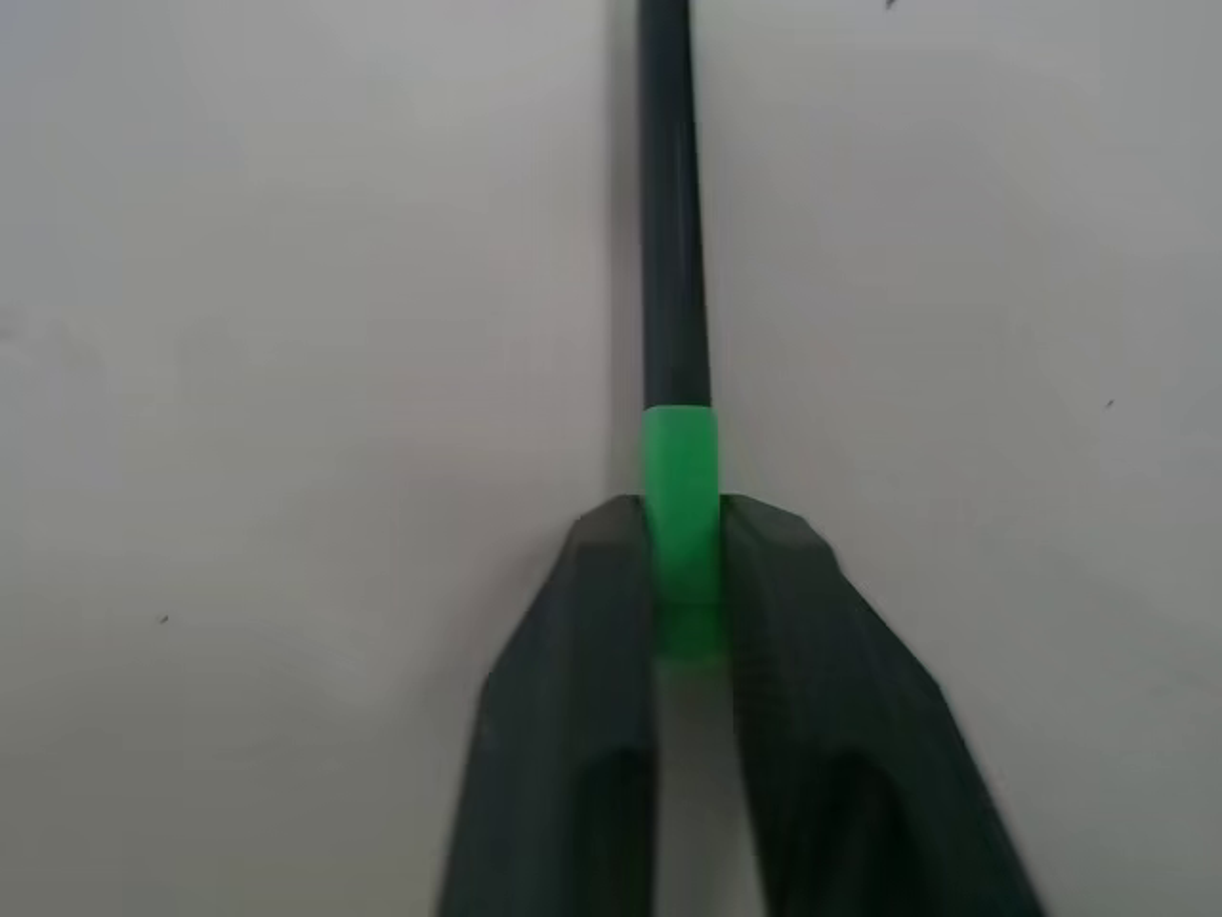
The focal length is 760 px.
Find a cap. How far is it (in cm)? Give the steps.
Pixel: (678, 501)
Edges: (677, 405), (685, 659)
Apparent size = √((685 - 677)² + (659 - 405)²) = 254 px
Actual size ≈ 3.0 cm
Depth = focal length · actual size / apparent size = 760 · 3.0 / 254 = 9.0 cm
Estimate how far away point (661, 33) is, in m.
0.107
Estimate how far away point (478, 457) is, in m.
0.101
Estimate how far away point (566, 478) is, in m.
0.101
